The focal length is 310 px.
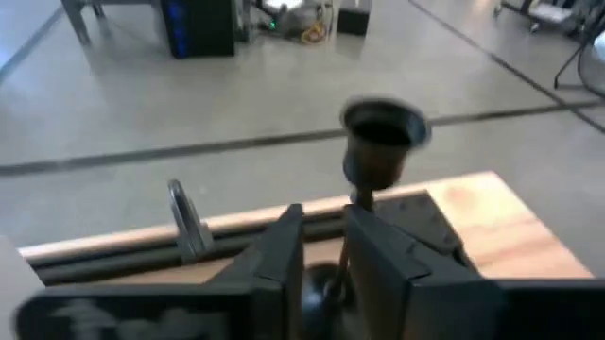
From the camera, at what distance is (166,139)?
64.38 inches

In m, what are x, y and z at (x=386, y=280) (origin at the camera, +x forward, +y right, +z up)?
(0.071, 0.020, -0.026)

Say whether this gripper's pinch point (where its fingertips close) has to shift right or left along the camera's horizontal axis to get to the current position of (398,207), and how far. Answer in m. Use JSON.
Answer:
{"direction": "right", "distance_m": 0.076}

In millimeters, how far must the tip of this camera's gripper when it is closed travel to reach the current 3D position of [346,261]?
83

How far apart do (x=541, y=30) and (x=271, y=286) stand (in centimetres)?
408.7

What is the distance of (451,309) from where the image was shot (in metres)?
0.05

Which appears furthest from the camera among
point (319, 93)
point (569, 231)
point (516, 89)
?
point (516, 89)

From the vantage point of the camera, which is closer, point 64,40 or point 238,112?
point 238,112

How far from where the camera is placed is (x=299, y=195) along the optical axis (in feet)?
4.63

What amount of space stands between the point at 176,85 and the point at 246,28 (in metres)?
0.87

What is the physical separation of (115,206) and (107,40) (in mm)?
1778

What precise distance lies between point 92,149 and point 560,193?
2.37 meters

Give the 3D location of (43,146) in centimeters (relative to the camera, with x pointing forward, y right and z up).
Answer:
(154.6, -131.3, 10.5)

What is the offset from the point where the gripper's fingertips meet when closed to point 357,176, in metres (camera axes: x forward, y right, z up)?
(0.011, 0.012, 0.015)

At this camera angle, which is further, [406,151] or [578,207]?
[578,207]

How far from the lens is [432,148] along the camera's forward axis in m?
1.72

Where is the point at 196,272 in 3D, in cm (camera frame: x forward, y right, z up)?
(24.1, -8.2, -8.3)

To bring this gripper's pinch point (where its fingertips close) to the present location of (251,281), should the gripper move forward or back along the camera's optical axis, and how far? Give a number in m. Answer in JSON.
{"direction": "back", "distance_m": 0.051}

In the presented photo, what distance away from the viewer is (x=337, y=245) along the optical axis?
26.5cm

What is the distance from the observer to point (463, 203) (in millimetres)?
309

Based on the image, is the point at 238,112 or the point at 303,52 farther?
the point at 303,52

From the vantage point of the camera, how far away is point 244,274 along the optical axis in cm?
6.1

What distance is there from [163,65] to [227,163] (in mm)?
1147

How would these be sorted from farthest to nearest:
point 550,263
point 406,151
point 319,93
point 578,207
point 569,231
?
point 319,93 → point 578,207 → point 569,231 → point 550,263 → point 406,151

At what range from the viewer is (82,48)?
2.31 m

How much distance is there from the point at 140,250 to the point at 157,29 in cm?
288.4

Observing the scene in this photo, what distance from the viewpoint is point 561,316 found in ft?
0.12
